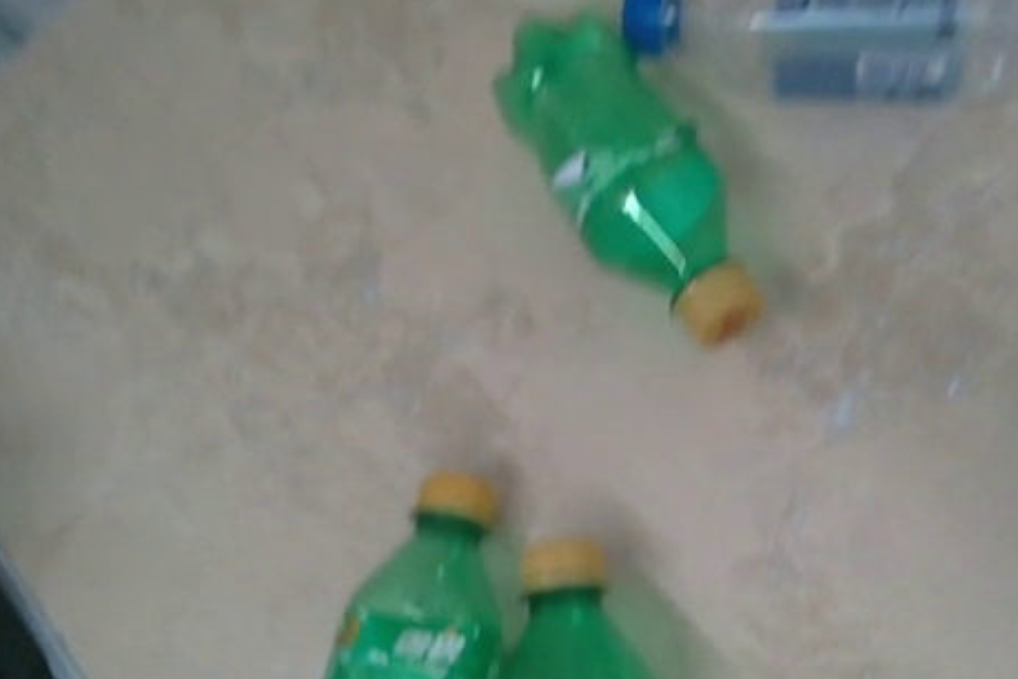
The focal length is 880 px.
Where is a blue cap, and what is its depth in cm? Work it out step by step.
Position in the image: (650, 14)
Endpoints: (621, 13), (679, 17)
Size in the image = sqrt((679 - 621)^2 + (17 - 13)^2) = 58 px
True size: about 2.5 cm
Distance = focal length * true size / size in the image = 880 * 2.5 / 58 = 37.9 cm
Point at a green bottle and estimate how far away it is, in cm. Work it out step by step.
Position in the image: (626, 167)
Endpoints: (573, 216), (695, 135)
Size in the image = sqrt((695 - 573)^2 + (216 - 135)^2) = 146 px
True size: about 5.6 cm
Distance = focal length * true size / size in the image = 880 * 5.6 / 146 = 33.8 cm
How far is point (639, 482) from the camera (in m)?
0.350
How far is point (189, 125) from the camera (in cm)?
48.3
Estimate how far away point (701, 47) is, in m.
0.380
